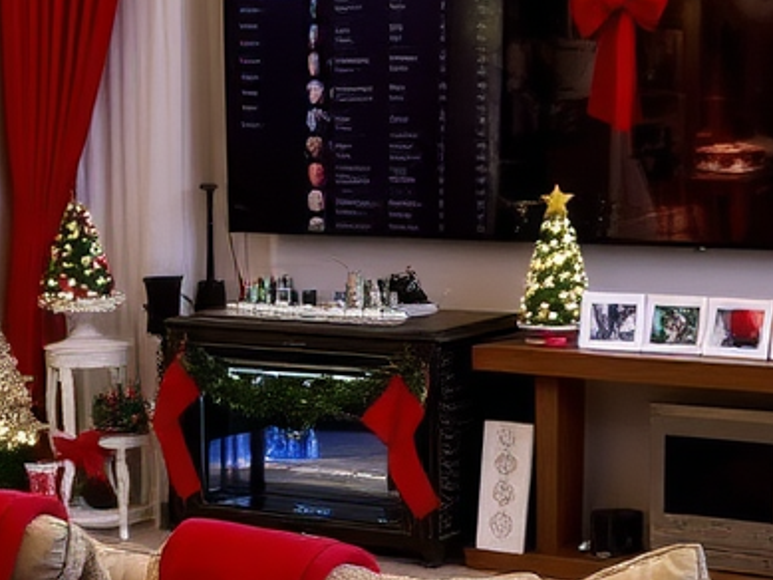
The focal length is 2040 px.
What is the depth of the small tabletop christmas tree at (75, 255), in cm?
664.1
